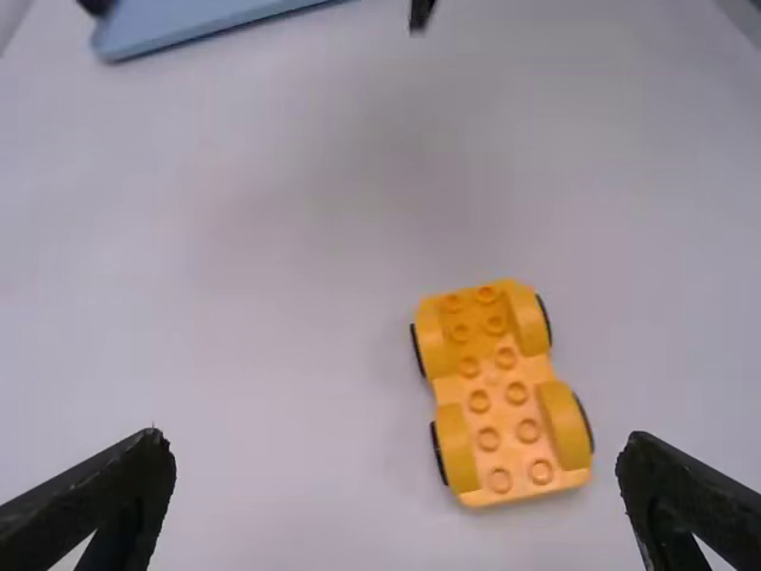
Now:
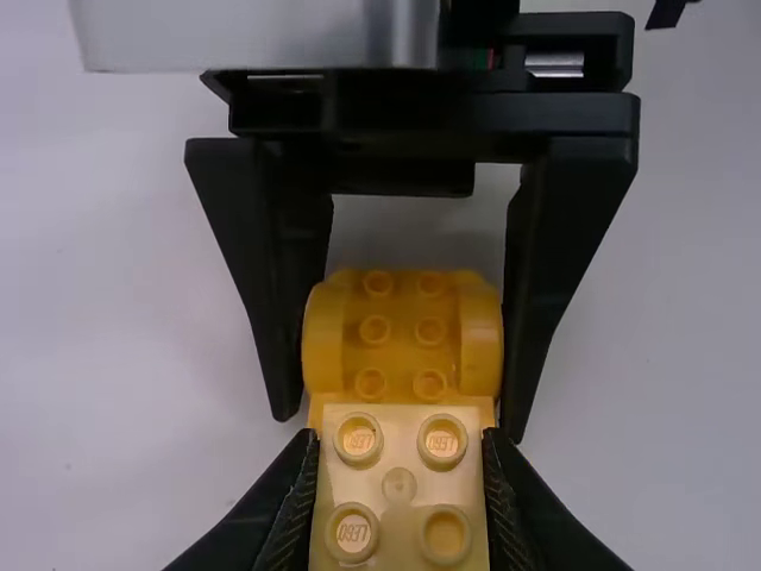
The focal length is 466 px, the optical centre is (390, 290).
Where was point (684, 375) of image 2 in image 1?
[675, 323]
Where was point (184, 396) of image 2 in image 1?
[341, 401]
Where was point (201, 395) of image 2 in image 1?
[352, 398]
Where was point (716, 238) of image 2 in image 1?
[685, 220]
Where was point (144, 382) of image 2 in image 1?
[311, 397]
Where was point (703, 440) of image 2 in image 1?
[694, 364]
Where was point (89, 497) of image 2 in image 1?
[301, 473]
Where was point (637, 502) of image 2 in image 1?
[656, 411]
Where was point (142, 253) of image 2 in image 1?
[279, 311]
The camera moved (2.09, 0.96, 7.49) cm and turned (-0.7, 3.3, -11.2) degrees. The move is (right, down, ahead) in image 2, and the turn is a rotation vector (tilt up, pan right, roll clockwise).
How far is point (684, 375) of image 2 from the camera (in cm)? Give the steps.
Match in image 1: (675, 323)
Lens distortion: small
Corrected for the turn = (675, 323) rotated by (0.7, -3.3, 11.2) degrees = (628, 367)
Shift in x = 628 - 684 = -56 px
Pixels from centre = 628 - 390 = 238 px
Depth = (focal length × move right - pixels from centre × move ahead) / shift = (466 × 2.09 - 238 × 7.49) / (-56) = (973.94 - 1782.62) / (-56) = -808.68 / (-56) = 14.4 cm
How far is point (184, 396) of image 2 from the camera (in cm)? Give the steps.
Match in image 1: (341, 401)
Lens distortion: small
Corrected for the turn = (341, 401) rotated by (0.7, -3.3, 11.2) degrees = (294, 382)
Shift in x = 294 - 184 = 110 px
Pixels from centre = 294 - 390 = -96 px
Depth = (focal length × move right - pixels from centre × move ahead) / shift = (466 × 2.09 - (-96) × 7.49) / 110 = (973.94 - (-719.04)) / 110 = 1692.98 / 110 = 15.4 cm
